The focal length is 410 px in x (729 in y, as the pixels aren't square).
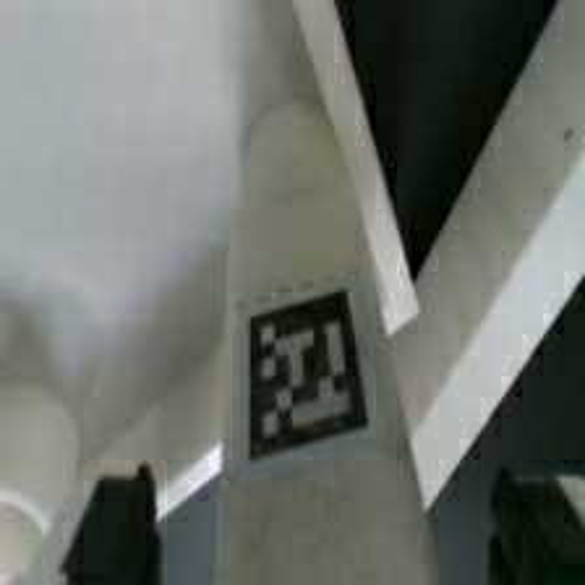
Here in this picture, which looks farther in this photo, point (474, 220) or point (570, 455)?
point (570, 455)

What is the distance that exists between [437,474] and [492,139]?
0.067 meters

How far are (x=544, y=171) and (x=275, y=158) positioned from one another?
75 mm

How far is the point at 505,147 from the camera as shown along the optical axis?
12.6 centimetres

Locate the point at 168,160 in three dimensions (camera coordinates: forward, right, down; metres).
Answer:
(0.126, -0.039, -0.022)

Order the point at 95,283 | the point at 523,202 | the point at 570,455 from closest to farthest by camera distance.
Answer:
the point at 523,202 < the point at 95,283 < the point at 570,455

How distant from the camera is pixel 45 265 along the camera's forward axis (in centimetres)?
13.5

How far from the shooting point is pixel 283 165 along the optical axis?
0.121m

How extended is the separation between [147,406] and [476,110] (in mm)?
133

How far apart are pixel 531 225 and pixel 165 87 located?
10.5cm

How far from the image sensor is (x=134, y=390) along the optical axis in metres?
0.159

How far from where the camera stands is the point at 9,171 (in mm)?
123

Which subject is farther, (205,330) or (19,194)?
(205,330)

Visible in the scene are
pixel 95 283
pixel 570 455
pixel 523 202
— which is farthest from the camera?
pixel 570 455

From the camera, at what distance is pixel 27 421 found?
0.495 feet

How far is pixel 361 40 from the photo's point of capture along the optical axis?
0.119 m

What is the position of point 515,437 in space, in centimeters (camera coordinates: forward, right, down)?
(19.3, 10.2, 3.9)

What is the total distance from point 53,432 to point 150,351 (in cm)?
4.1

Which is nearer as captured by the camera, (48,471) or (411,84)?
(411,84)

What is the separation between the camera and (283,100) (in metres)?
0.122

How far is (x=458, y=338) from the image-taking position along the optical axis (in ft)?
0.425

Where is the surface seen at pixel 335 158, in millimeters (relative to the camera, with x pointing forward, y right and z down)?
(123, 12, -22)

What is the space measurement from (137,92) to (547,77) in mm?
116
